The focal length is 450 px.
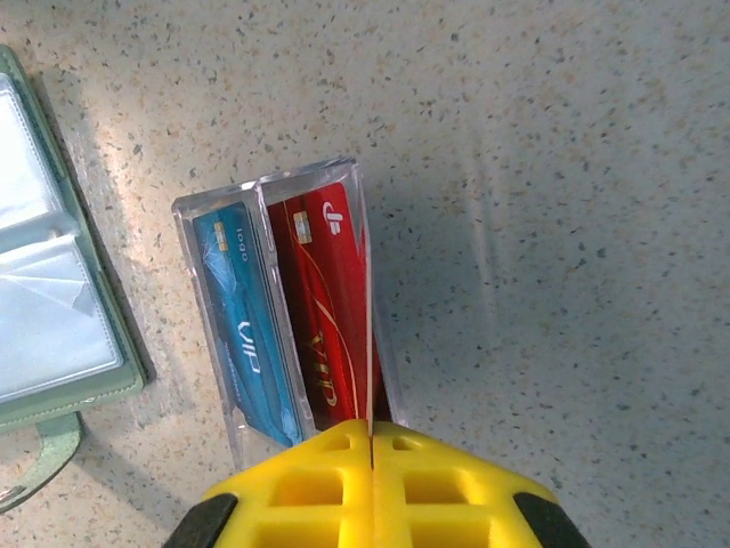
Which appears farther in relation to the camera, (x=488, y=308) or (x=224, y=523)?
(x=488, y=308)

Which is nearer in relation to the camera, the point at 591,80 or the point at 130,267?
the point at 591,80

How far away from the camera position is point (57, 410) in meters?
0.207

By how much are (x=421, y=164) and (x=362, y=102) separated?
3.6 cm

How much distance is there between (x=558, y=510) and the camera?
0.058 meters

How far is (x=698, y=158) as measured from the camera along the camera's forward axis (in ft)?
0.603

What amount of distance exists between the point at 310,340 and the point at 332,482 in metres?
0.092

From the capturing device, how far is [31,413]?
0.208m

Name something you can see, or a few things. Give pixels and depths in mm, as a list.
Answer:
- table [548,171]: 187 mm

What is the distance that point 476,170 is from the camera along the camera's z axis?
0.619ft

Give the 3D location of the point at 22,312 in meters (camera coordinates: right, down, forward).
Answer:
(-0.155, 0.015, 0.199)

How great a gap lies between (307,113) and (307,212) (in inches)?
2.53

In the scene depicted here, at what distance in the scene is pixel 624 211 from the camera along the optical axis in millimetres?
188

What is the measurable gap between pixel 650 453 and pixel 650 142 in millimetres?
139

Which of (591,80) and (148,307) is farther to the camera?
(148,307)

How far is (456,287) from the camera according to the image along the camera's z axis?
0.644 ft

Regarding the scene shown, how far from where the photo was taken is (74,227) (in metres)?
0.197

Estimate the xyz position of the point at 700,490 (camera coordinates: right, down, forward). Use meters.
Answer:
(0.155, 0.098, 0.205)
